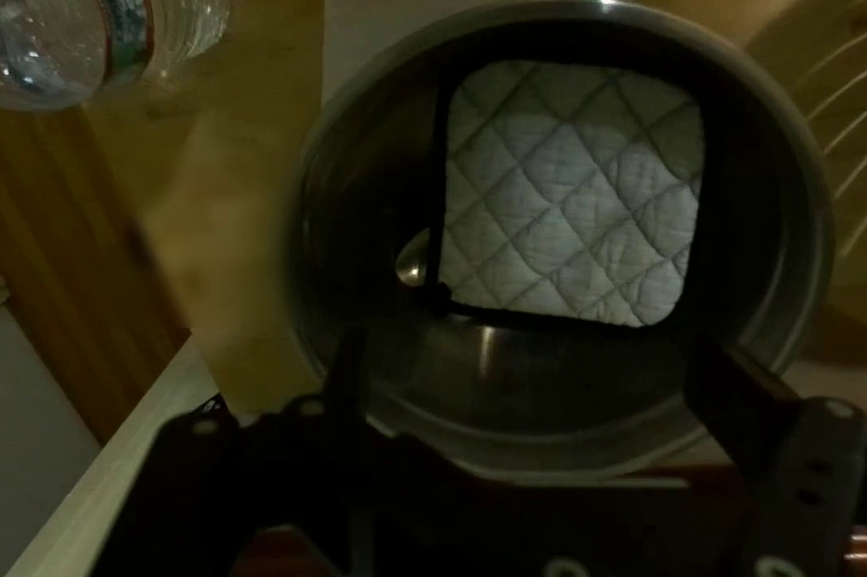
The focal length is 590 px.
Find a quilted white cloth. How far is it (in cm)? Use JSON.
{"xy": [576, 153], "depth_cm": 32.2}
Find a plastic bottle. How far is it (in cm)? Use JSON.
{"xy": [25, 49], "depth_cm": 22.0}
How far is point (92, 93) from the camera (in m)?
0.251
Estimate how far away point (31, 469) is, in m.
1.645
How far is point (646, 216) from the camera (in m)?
0.323
